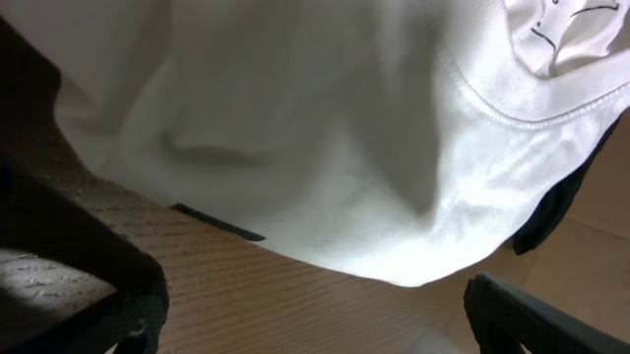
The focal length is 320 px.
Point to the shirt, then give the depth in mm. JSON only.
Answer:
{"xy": [325, 138], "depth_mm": 82}

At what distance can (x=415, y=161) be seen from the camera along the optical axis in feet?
0.320

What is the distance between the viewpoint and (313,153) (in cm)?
8.1

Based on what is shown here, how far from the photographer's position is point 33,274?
7.4 cm

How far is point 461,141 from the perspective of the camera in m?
0.103

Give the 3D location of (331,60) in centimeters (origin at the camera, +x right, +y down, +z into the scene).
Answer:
(0.3, -2.7, 7.4)

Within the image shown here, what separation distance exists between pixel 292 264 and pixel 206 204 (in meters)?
0.076

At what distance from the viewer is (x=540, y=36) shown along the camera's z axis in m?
0.110

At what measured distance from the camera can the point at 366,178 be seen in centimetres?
9.2

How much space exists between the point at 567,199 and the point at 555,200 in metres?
0.044

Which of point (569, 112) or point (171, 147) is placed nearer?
point (171, 147)

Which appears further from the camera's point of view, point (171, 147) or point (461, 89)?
point (461, 89)

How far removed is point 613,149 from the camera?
0.618 m

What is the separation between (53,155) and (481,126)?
0.387 ft

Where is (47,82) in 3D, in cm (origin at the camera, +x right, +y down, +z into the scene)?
(-5.4, -1.9, 6.4)

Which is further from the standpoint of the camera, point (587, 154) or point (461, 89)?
point (587, 154)

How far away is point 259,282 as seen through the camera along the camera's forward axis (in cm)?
12.8

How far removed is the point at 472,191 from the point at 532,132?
34mm
